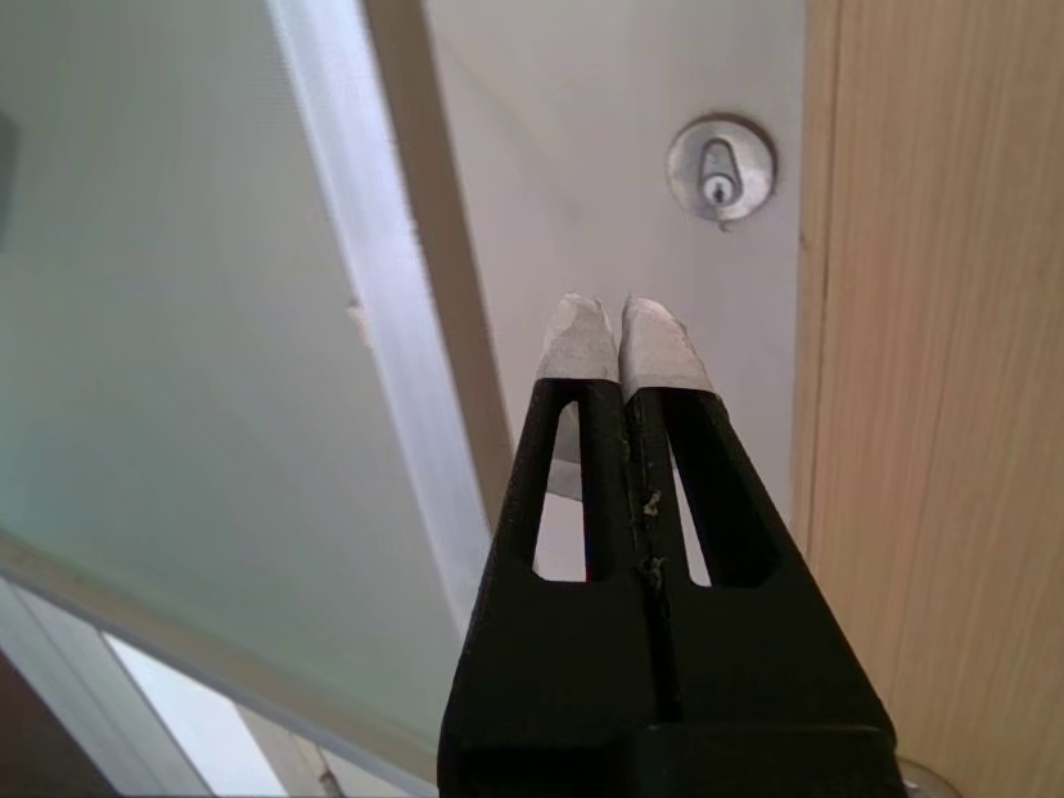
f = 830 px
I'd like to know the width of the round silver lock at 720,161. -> That'd be about 45 millimeters.
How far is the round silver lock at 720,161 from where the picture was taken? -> The camera is 347 millimeters from the round silver lock at 720,161.
